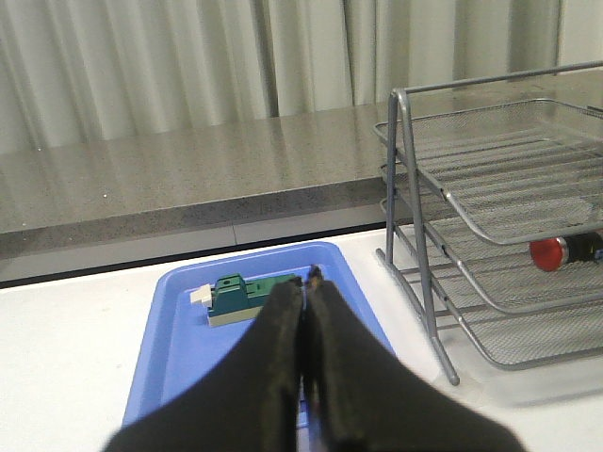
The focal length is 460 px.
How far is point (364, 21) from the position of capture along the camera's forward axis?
1.216 meters

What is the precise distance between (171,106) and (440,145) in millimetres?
863

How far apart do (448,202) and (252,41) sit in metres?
0.951

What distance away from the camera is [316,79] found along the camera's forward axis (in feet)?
4.169

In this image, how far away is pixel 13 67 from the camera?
1.222 metres

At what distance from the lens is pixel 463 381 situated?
0.455m

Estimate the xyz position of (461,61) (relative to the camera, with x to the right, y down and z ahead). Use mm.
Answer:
(451, -408, 1321)

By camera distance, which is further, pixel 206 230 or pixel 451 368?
pixel 206 230

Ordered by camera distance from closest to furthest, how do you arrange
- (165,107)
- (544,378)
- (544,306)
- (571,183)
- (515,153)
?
(544,306), (544,378), (571,183), (515,153), (165,107)

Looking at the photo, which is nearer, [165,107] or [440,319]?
[440,319]

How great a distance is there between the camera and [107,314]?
0.642 metres

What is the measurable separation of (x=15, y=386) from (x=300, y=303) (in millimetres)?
567

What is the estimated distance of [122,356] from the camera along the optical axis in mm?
557

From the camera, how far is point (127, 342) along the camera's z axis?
1.907 feet

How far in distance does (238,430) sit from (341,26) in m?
1.274

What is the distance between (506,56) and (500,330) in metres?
1.023

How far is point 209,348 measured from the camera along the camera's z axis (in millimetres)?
542

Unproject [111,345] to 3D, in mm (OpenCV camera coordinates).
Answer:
(-237, 174, 579)

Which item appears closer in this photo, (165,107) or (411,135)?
(411,135)

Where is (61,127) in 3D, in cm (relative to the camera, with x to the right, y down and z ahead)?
(-66.1, -21.3, 127.9)

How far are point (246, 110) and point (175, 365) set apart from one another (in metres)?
0.908

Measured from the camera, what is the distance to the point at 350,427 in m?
0.061

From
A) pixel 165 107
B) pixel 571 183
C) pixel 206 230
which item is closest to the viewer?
pixel 571 183
